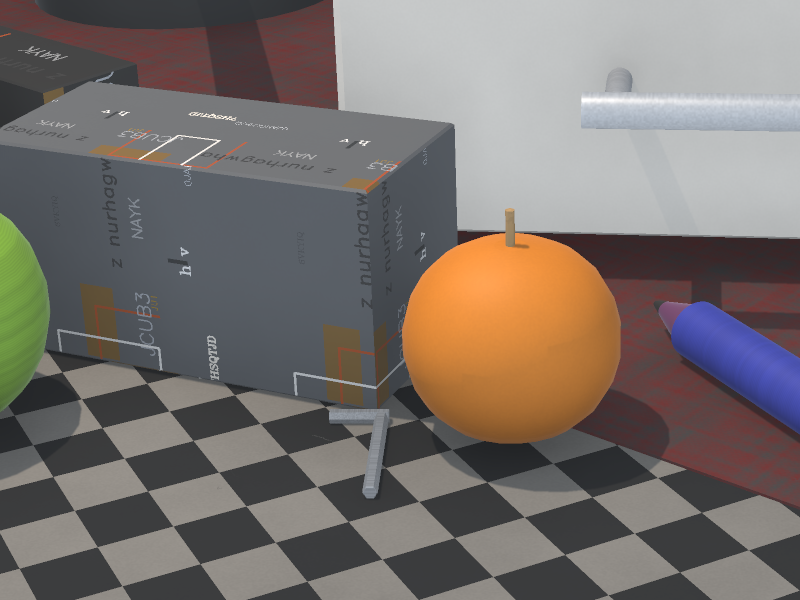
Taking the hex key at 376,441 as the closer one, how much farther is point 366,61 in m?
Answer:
0.080 m.
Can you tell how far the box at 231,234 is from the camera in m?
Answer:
0.514 m.
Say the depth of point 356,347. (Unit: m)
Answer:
0.511 m.
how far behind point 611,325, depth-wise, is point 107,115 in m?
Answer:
0.075 m.
